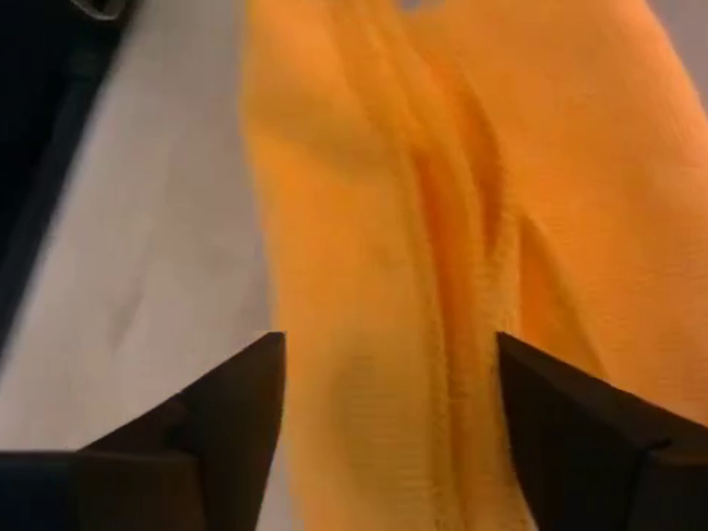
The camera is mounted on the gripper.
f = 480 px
[request] Estimate the distance between the camera and the orange towel located at (471, 252).
A. 0.131 m
B. 0.068 m
[reply] A
[request] Can you see whether the point at (472, 505) or the point at (401, 198) is farther from the camera?
A. the point at (472, 505)
B. the point at (401, 198)
[reply] B
[request] Quick one: depth of the point at (224, 157)?
A. 0.185 m
B. 0.111 m
C. 0.516 m
D. 0.309 m
[reply] A
[request] Depth to the point at (323, 388), please.
A. 0.083 m
B. 0.141 m
C. 0.049 m
D. 0.239 m
[reply] B
[request] Distance from camera: which is greater, the point at (254, 365) or the point at (512, 90)?
A. the point at (254, 365)
B. the point at (512, 90)
[reply] B
[request] please estimate depth for the point at (449, 316)
A. 0.047 m
B. 0.077 m
C. 0.028 m
D. 0.128 m
[reply] D
[request] distance between the orange towel located at (471, 252) and the point at (323, 388)?
A. 0.029 m
B. 0.058 m
[reply] B
[request] I want to know how far the point at (472, 505) is from the point at (224, 157).
A. 0.099 m
B. 0.145 m
[reply] B
